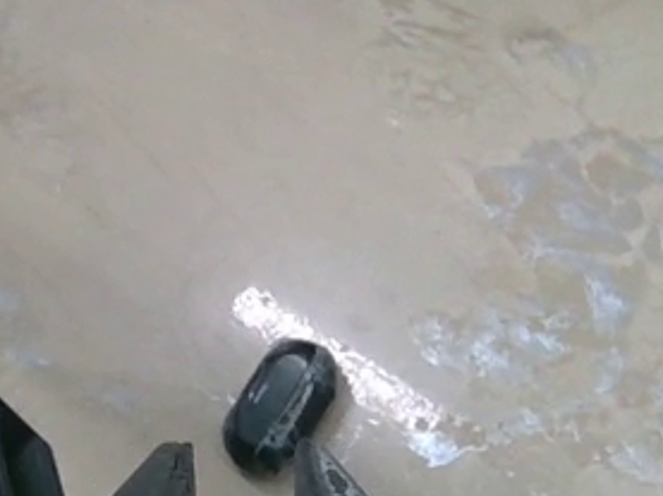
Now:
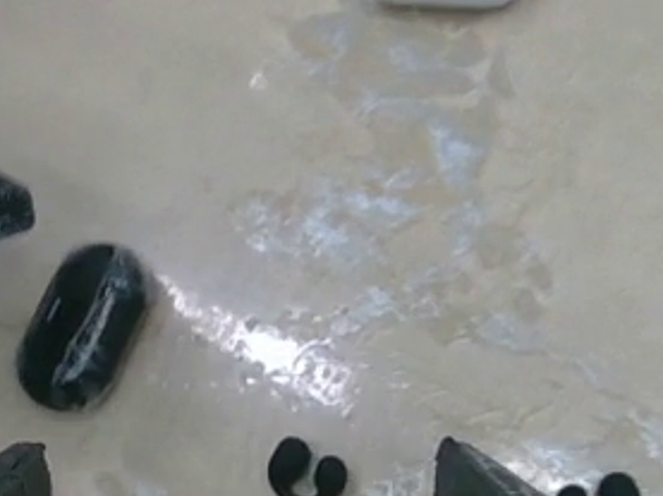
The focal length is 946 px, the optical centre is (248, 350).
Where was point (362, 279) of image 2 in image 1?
[517, 400]
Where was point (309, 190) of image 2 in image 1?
[480, 318]
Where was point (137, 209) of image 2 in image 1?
[331, 312]
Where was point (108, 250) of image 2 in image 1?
[311, 349]
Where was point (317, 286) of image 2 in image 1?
[478, 400]
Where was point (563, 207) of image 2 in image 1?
out of view
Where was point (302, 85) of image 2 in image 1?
[482, 225]
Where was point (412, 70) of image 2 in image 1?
[579, 227]
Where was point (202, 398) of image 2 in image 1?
[372, 480]
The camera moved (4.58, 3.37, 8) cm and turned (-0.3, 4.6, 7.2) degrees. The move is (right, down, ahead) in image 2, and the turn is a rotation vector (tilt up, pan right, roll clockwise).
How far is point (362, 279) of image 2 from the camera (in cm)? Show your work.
Same point in image 1: (517, 400)
Lens distortion: small
Without the rotation = (517, 400) rotated by (0.3, -4.6, -7.2) degrees = (440, 365)
Disparity in y = 365 - 279 = 86 px
Pixels from centre = 365 - 350 = 15 px
Depth = (focal length × move down - pixels from centre × move ahead) / disparity = (946 × 3.37 - 15 × 8) / 86 = (3188.02 - 120) / 86 = 3068.02 / 86 = 35.7 cm
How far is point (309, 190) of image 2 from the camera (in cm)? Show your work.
Same point in image 1: (480, 318)
Lens distortion: small
Without the rotation = (480, 318) rotated by (0.3, -4.6, -7.2) degrees = (395, 290)
Disparity in y = 290 - 190 = 100 px
Pixels from centre = 290 - 350 = -60 px
Depth = (focal length × move down - pixels from centre × move ahead) / disparity = (946 × 3.37 - (-60) × 8) / 100 = (3188.02 - (-480)) / 100 = 3668.02 / 100 = 36.7 cm
